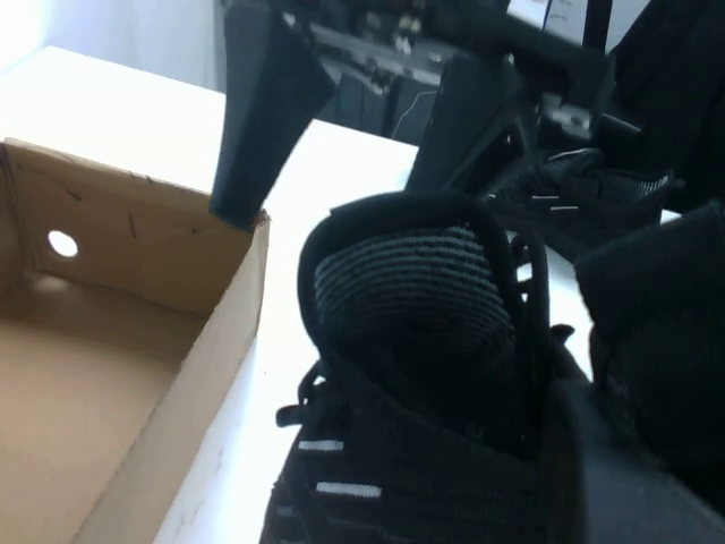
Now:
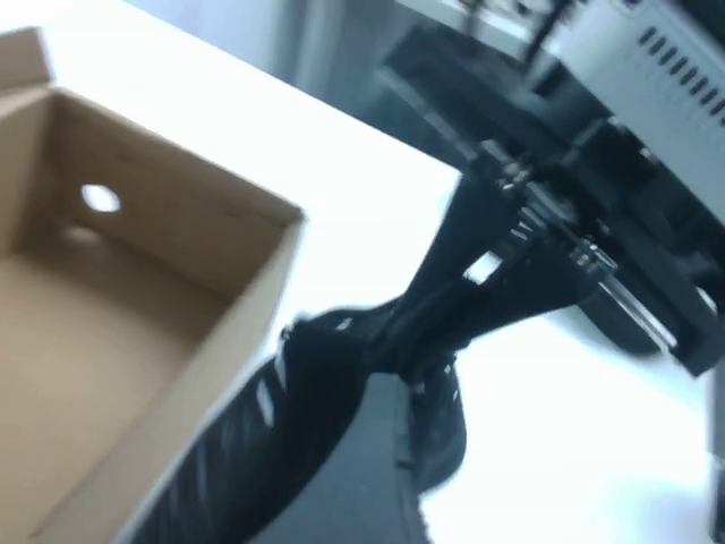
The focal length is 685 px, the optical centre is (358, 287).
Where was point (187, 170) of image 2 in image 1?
[140, 195]
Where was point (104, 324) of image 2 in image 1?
[88, 366]
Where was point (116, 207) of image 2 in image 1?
[78, 249]
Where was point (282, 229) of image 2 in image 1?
[249, 235]
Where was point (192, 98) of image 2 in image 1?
[139, 132]
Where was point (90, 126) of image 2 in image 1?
[35, 171]
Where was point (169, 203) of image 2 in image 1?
[130, 233]
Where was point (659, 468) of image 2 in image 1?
hidden
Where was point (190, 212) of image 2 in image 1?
[153, 237]
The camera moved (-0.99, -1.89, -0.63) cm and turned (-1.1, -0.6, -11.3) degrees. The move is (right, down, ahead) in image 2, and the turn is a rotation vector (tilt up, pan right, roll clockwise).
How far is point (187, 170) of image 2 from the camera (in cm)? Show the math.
Same point in image 1: (140, 195)
Lens distortion: small
Without the rotation = (140, 195) rotated by (1.1, 0.6, 11.3) degrees = (171, 142)
Parallax in y = 142 - 170 = -28 px
Pixels from centre = 142 - 287 = -145 px
Depth = (focal length × move down - pixels from centre × move ahead) / parallax = (685 × (-1.89) - (-145) × (-0.63)) / (-28) = (-1294.65 - 91.35) / (-28) = -1386 / (-28) = 49.5 cm
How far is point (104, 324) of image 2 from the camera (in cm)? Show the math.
Same point in image 1: (88, 366)
Lens distortion: small
Without the rotation = (88, 366) rotated by (1.1, 0.6, 11.3) degrees = (88, 299)
Parallax in y = 299 - 324 = -25 px
Pixels from centre = 299 - 287 = 12 px
Depth = (focal length × move down - pixels from centre × move ahead) / parallax = (685 × (-1.89) - 12 × (-0.63)) / (-25) = (-1294.65 - (-7.56)) / (-25) = -1287.09 / (-25) = 51.5 cm
